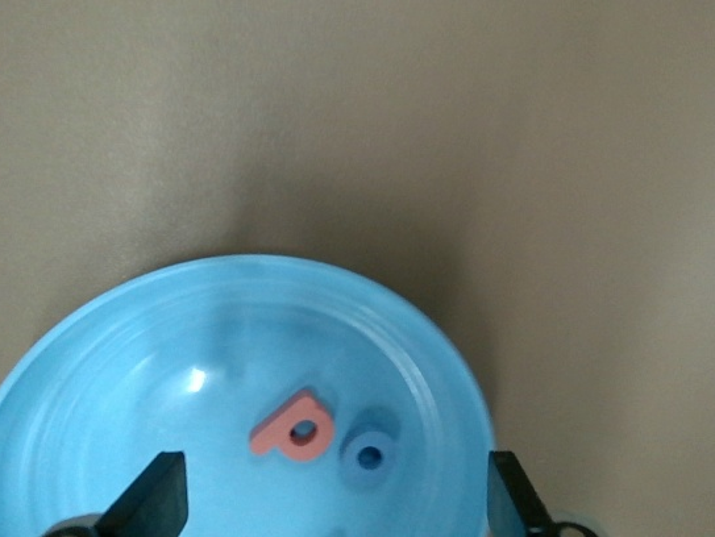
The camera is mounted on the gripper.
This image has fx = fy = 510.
camera depth of the point at (x=266, y=431) ... 209 millimeters
nearer item, the point at (x=619, y=230) vs the point at (x=102, y=167) ... the point at (x=102, y=167)
the point at (x=694, y=313) z distance from camera ... 252 millimeters
camera depth of the point at (x=153, y=329) ... 196 millimeters
estimated depth of the point at (x=568, y=23) ... 221 millimeters
viewer distance to the point at (x=37, y=252) ... 194 millimeters
estimated 3D distance, the point at (x=37, y=252) to the point at (x=102, y=167) ... 40 millimeters
